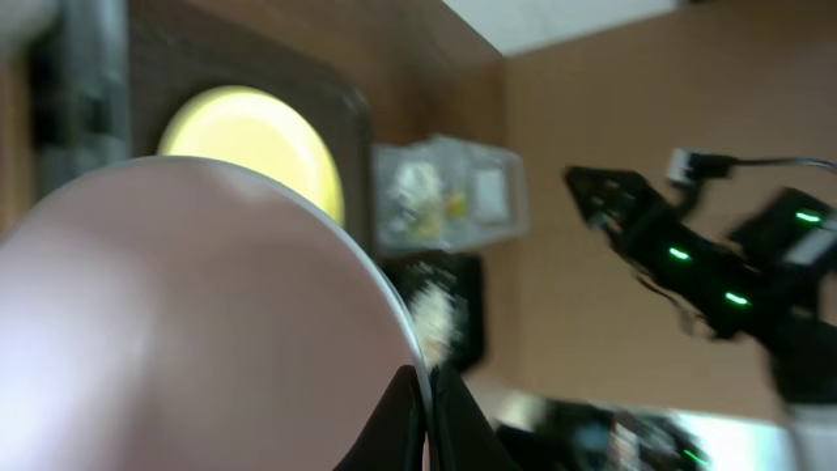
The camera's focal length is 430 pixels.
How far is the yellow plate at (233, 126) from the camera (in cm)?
38.9
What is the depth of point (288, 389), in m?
0.121
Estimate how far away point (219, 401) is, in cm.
12.3
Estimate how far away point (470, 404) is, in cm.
7.2
